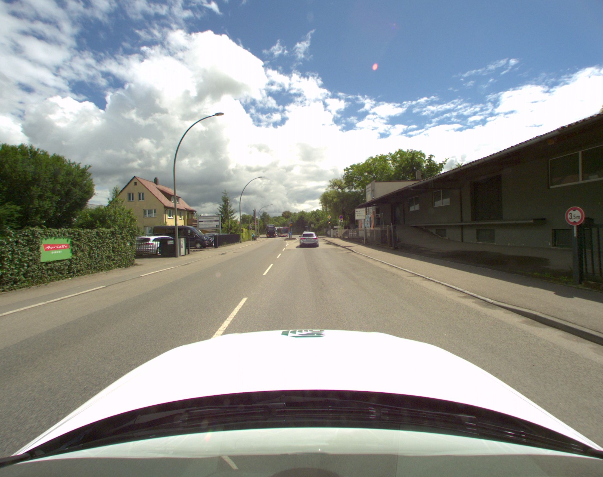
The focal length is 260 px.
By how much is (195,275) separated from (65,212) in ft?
18.2

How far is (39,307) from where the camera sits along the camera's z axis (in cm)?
656

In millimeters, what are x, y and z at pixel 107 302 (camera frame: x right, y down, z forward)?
(-4742, 1552, 6458)

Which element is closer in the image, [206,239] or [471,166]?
[471,166]

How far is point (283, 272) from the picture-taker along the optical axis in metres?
10.00

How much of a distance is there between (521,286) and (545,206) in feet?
28.2

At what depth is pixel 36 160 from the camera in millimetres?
8873

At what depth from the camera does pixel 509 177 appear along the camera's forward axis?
554 inches

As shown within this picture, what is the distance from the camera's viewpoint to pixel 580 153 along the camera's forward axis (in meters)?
10.6

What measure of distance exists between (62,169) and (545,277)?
15403 mm

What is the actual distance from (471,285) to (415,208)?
2046cm

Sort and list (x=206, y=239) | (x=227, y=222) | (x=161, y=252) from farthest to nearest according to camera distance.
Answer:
(x=227, y=222) > (x=206, y=239) > (x=161, y=252)

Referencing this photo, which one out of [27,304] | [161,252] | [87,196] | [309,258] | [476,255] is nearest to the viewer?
[27,304]

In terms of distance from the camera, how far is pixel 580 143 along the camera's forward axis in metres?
10.4

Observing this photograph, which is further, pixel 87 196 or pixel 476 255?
pixel 476 255

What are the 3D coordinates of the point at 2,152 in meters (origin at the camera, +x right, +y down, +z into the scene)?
(-9.58, -2.73, 8.27)

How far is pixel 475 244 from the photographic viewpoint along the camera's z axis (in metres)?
15.9

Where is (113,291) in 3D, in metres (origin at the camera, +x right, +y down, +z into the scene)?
(-5.71, 1.56, 7.99)

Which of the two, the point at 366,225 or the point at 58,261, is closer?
the point at 58,261

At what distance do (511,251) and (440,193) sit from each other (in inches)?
427

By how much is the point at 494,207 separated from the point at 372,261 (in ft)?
28.0

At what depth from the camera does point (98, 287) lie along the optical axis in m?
8.63

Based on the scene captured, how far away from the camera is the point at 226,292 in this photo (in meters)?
6.83
